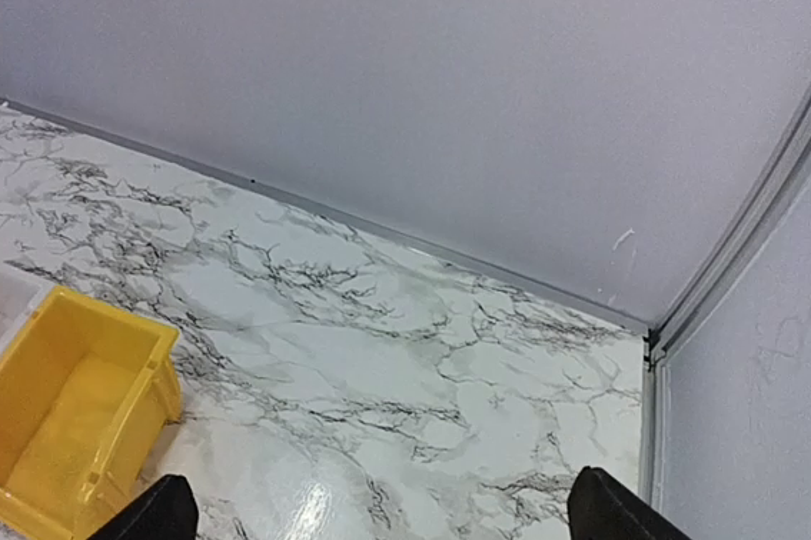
Give me the fingertip distance to the yellow bin located at (63, 423). In m, please. Format: JSON
=> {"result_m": 0.353}
